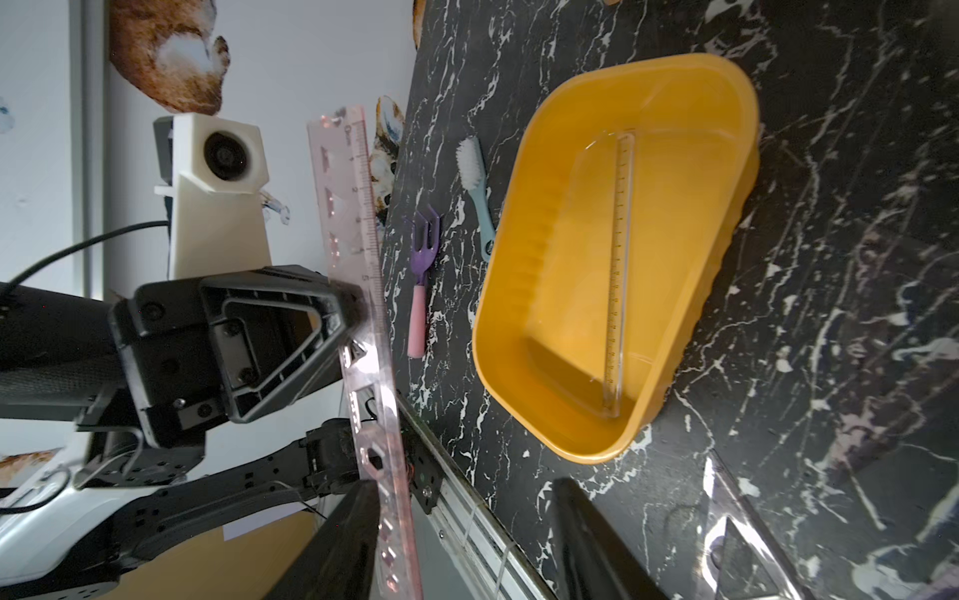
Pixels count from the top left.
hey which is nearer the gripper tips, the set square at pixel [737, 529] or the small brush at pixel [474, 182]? The answer is the set square.
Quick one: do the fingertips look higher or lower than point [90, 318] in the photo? The fingertips are lower in the photo.
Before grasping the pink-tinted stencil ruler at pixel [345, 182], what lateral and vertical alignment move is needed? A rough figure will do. You'd go 2 inches left and 3 inches up.
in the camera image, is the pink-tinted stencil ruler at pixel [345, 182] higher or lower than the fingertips In the camera image, the pink-tinted stencil ruler at pixel [345, 182] appears higher than the fingertips.
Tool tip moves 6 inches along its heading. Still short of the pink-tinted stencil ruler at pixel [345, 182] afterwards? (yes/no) no
